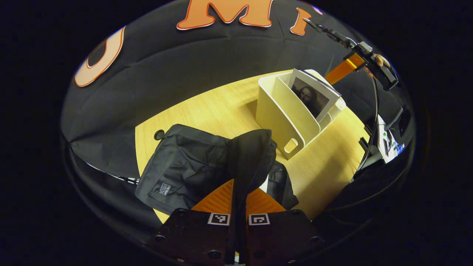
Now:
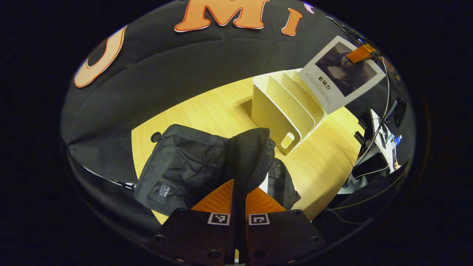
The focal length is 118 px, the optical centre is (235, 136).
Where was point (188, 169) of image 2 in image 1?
[189, 168]
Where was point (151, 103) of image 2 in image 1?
[155, 101]
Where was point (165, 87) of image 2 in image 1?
[169, 85]
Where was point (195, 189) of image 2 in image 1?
[195, 188]
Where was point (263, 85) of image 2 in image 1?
[269, 86]
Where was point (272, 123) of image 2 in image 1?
[276, 125]
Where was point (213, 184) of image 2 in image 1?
[212, 186]
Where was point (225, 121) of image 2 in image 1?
[229, 121]
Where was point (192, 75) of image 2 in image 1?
[196, 74]
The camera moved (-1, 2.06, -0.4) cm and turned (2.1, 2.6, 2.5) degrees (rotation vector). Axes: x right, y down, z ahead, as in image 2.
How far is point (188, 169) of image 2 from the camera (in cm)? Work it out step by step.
In image 1: (189, 168)
Lens distortion: too large to triangulate
Depth ≈ 31.0 cm
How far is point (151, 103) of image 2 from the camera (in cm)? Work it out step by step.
In image 1: (155, 101)
Lens distortion: too large to triangulate
Depth ≈ 42.4 cm
